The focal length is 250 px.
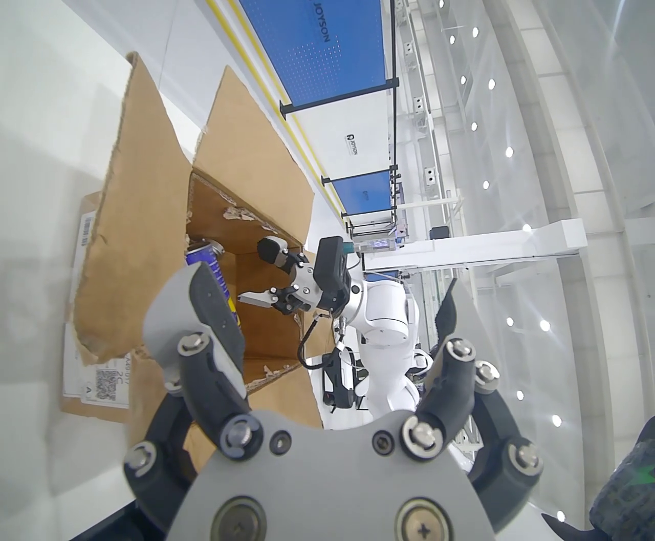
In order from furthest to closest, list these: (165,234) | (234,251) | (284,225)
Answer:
(234,251), (284,225), (165,234)

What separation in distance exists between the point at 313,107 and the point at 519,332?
19.683 ft

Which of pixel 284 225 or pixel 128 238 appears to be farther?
pixel 284 225

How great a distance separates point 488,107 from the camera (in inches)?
211.94

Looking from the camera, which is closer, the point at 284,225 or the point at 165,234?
the point at 165,234

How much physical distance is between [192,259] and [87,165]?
163mm

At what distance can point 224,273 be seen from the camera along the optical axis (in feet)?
1.66

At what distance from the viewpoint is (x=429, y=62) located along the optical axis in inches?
239.44

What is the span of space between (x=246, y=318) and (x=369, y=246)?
213.91 inches

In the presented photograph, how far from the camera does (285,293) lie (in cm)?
35.6

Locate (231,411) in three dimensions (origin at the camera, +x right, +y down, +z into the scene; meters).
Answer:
(-0.029, 0.039, 0.067)

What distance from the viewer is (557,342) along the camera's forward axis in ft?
14.57

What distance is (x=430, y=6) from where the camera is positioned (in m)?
5.91

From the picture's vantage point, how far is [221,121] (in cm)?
25.3

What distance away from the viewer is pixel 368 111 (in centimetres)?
242.3

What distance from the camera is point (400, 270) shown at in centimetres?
589.2

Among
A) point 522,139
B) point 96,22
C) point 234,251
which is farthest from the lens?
point 522,139

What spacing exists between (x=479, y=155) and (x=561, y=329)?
13.900 feet

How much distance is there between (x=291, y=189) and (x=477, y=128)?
7.26 metres

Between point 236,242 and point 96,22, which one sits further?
point 96,22

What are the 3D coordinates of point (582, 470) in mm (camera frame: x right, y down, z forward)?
(4428, 3588, 3773)

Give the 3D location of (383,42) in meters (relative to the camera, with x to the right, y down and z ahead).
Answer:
(0.372, -1.741, 1.782)

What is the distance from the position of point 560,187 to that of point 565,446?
4.81m
